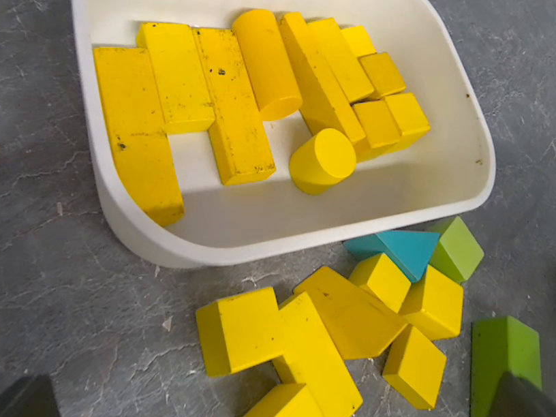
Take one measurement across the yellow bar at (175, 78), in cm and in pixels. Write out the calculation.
Physical span ≈ 6.3 cm
Edges: (160, 23), (191, 131)
Span in pixels = √((191 − 160)² + (131 − 23)²) = 112 px
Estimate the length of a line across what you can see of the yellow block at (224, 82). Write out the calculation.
Physical span ≈ 9.1 cm
Edges: (210, 29), (250, 181)
Span in pixels = √((250 − 210)² + (181 − 29)²) = 157 px
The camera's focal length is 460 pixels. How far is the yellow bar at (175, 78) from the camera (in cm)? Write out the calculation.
Distance from the camera = focal length × physical span / span in pixels = 460 × 6.3 / 112 = 25.9 cm
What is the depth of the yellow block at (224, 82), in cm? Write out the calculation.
Distance from the camera = focal length × physical span / span in pixels = 460 × 9.1 / 157 = 26.7 cm
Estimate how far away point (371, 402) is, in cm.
25.4
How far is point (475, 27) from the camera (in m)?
0.476
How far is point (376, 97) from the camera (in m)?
0.309
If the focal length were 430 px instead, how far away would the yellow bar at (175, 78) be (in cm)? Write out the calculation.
Distance from the camera = focal length × physical span / span in pixels = 430 × 6.3 / 112 = 24.2 cm
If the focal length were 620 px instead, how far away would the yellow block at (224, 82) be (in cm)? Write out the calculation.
Distance from the camera = focal length × physical span / span in pixels = 620 × 9.1 / 157 = 35.9 cm
